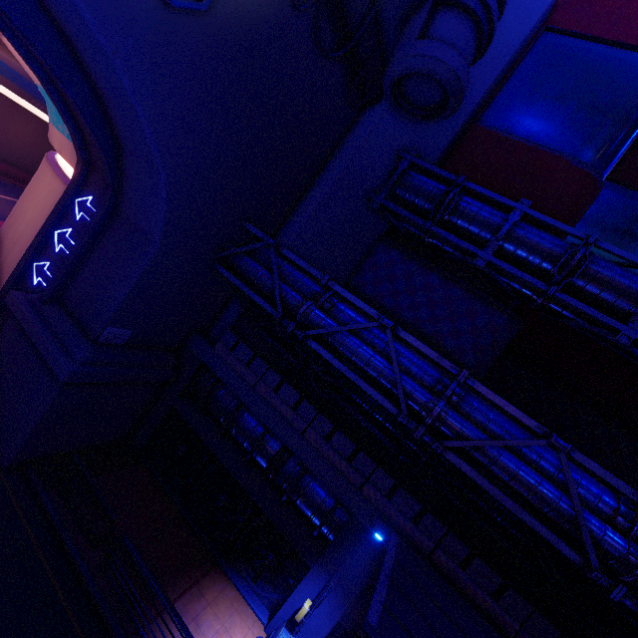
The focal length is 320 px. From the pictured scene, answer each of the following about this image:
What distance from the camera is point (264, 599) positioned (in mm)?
11094

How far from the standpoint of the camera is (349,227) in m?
14.4

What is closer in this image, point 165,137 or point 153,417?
point 165,137

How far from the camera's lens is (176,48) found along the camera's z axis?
737 cm

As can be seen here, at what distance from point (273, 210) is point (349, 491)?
1076 cm

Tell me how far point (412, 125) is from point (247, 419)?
46.6 ft

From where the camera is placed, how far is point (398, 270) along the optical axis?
573 inches

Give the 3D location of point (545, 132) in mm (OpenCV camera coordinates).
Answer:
(10198, -8405, 14344)

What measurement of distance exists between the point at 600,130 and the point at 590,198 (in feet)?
9.50

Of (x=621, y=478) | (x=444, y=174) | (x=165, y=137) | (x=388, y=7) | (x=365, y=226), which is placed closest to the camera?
(x=165, y=137)

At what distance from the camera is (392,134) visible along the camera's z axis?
13719 millimetres

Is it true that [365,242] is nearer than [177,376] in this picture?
No

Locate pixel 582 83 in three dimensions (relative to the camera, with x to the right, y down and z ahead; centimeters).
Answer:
(1172, -1048, 1418)

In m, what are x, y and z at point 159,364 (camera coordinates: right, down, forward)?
(-6.32, 1.79, 12.59)

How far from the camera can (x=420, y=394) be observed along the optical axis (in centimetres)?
895

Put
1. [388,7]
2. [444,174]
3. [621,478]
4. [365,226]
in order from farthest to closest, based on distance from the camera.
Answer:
[621,478] > [365,226] > [444,174] > [388,7]

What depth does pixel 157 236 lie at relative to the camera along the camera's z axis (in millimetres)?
9898

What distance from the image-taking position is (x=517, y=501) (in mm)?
8617

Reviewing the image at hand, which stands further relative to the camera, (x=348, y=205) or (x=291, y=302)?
(x=348, y=205)

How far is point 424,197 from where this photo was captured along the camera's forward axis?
13.6m

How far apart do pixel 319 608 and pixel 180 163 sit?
46.2 feet

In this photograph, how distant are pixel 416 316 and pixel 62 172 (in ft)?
56.6

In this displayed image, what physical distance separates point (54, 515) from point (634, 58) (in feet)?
90.9
